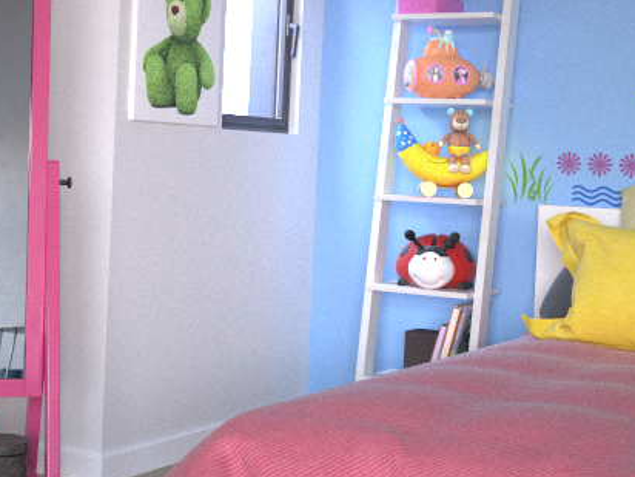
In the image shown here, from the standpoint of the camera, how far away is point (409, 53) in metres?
4.60

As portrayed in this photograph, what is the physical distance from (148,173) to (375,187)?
1.06 meters

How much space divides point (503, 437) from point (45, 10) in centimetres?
146

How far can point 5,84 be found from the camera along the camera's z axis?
3090 mm

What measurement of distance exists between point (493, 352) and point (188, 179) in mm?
1125

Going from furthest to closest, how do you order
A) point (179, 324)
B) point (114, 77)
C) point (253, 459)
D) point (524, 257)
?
point (524, 257) > point (179, 324) > point (114, 77) > point (253, 459)

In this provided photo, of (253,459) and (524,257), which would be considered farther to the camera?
(524,257)

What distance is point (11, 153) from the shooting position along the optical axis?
3.09 metres

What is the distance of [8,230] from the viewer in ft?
10.1

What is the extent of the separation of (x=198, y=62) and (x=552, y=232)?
1.13 metres

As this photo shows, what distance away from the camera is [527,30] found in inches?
174

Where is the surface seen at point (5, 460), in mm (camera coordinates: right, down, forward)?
(-685, 488, 2975)

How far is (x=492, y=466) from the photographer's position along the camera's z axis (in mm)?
2337

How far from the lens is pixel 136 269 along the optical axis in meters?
3.84

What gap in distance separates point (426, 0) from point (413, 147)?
0.47 meters

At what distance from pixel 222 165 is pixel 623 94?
1.25 meters

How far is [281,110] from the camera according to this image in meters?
4.61

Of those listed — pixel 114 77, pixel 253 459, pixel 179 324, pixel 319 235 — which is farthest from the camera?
pixel 319 235

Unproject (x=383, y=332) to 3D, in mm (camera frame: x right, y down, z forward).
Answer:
(218, 316, 4683)

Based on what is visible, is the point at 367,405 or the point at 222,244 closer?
the point at 367,405

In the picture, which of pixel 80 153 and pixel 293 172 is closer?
pixel 80 153

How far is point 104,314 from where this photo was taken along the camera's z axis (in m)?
3.73

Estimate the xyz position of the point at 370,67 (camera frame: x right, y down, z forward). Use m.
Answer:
(0.18, -0.58, 4.67)
